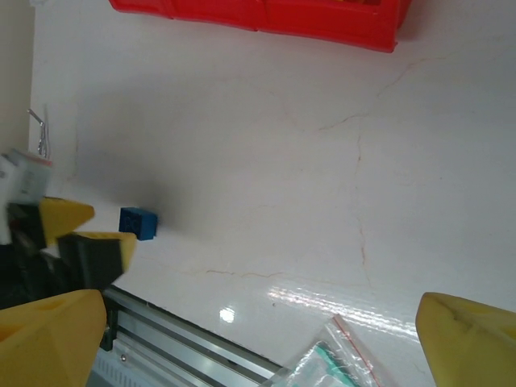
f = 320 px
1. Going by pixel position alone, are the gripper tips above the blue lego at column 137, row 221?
no
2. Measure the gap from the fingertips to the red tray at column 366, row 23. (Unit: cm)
~20.3cm
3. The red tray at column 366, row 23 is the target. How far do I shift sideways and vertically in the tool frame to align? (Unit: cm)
right: 7.1cm and up: 7.9cm
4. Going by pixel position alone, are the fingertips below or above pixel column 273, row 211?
below
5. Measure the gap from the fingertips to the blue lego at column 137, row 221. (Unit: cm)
~32.3cm
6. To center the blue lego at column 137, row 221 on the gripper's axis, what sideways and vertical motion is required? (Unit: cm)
left: 14.8cm and down: 13.0cm
